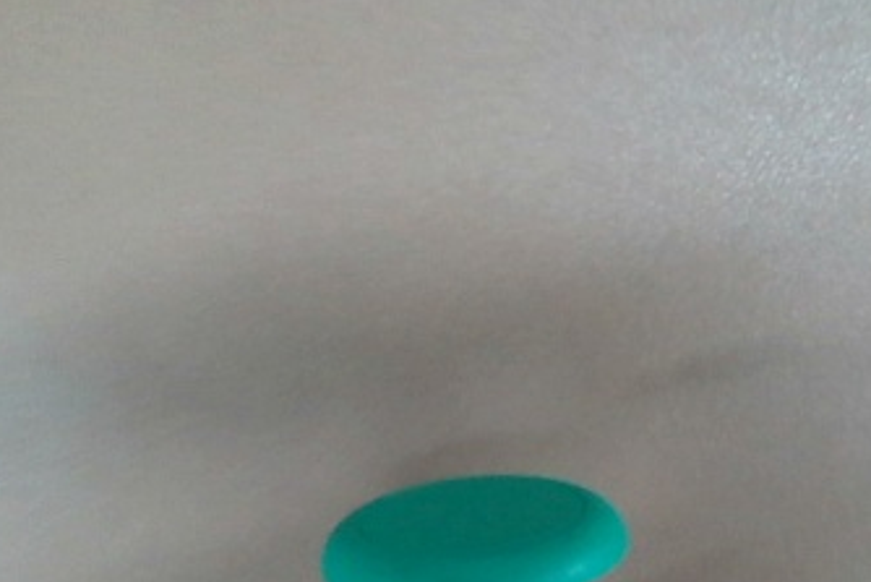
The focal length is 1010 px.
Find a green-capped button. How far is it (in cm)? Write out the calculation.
Position in the image: (475, 562)
Edge pixels: (324, 562), (619, 562)
Apparent size = 619 - 324 = 295 px
True size ≈ 3.8 cm
Depth = focal length · true size / apparent size = 1010 · 3.8 / 295 = 13.0 cm
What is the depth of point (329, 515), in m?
0.193
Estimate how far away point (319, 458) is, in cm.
19.1
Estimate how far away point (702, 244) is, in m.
0.179
